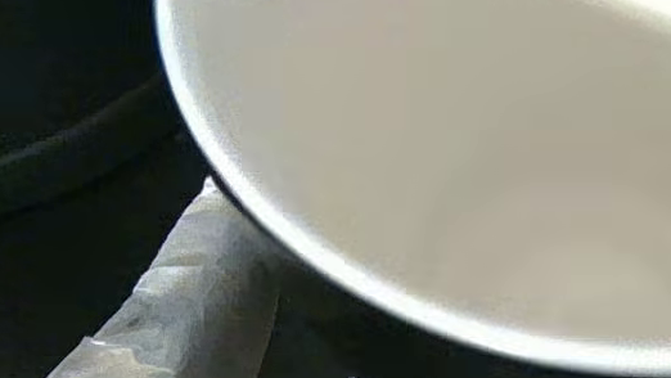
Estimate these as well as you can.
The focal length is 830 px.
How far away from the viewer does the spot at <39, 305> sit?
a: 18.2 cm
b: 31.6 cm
a

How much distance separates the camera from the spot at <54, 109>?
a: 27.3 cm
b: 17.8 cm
b

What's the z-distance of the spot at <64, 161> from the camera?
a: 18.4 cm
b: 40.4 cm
a

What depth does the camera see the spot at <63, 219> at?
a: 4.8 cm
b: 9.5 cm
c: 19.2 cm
c

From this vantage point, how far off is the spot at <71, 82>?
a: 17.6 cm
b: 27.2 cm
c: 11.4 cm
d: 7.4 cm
a

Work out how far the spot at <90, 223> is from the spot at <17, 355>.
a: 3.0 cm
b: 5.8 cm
a

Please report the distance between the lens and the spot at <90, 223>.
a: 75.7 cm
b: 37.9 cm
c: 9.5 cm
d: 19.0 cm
d

